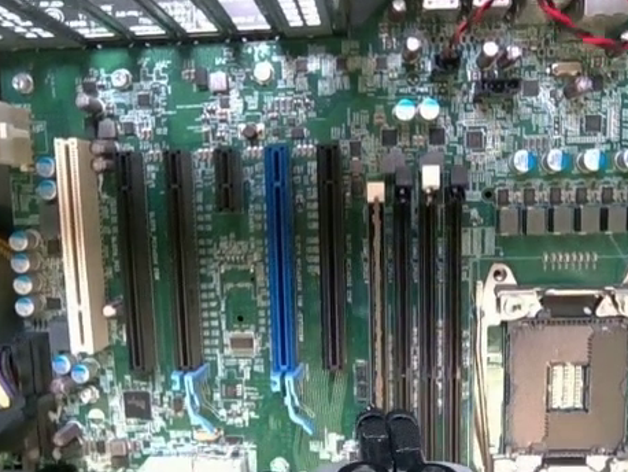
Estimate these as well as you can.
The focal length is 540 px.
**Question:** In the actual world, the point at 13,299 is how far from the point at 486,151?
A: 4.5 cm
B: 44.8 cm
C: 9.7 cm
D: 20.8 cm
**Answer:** D: 20.8 cm

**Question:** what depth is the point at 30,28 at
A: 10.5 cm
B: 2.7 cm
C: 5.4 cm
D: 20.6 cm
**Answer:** D: 20.6 cm

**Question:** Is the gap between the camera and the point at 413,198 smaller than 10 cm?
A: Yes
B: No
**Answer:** B: No

